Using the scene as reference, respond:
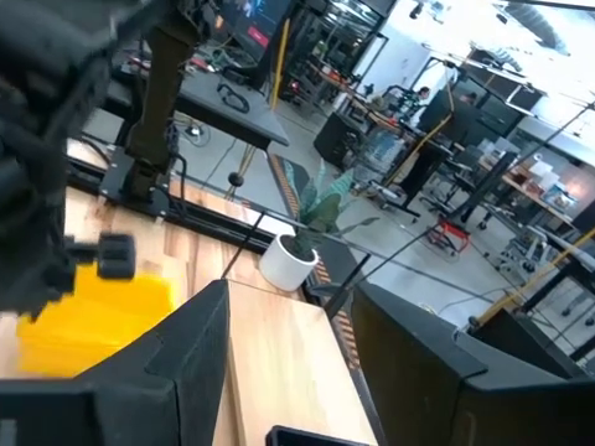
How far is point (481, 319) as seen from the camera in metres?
2.691

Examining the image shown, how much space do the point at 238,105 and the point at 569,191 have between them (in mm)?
4977

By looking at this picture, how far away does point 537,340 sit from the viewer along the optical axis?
214.2 cm

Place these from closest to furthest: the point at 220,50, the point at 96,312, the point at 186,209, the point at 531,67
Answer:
1. the point at 96,312
2. the point at 186,209
3. the point at 220,50
4. the point at 531,67

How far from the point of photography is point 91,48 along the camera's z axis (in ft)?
0.801

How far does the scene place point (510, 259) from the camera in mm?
4722

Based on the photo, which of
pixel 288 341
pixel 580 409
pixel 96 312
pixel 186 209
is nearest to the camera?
pixel 580 409

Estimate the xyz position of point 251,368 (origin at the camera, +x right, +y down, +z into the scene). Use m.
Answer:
(-0.061, 0.187, 0.511)

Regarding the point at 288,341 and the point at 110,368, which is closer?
the point at 110,368

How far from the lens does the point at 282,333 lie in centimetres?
60.0

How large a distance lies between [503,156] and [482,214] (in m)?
1.399

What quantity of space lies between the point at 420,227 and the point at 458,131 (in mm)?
1109

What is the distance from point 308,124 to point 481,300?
300.9 cm

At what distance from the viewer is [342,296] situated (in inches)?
29.76

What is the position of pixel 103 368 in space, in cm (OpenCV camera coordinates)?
(-2.9, 2.2, 5.7)

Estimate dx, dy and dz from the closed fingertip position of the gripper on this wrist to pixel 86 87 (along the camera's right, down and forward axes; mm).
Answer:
(-137, -108, 139)

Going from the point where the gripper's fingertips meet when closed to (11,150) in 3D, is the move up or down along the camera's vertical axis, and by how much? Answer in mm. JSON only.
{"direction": "up", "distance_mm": 64}

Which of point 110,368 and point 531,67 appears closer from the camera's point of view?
point 110,368

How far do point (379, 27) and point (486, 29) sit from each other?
1.225 metres

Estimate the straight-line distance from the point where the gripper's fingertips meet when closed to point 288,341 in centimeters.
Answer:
50.9

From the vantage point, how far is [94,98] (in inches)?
10.34

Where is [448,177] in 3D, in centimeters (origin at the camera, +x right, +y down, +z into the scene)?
(179.0, -54.2, 502.1)

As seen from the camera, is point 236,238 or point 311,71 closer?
point 236,238

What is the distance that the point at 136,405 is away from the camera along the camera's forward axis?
0.041 meters

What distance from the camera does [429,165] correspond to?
14.777 ft

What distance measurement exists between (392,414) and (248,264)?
701 millimetres

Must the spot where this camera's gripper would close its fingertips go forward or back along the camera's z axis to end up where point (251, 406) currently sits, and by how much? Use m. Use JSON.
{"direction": "forward", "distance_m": 0.357}
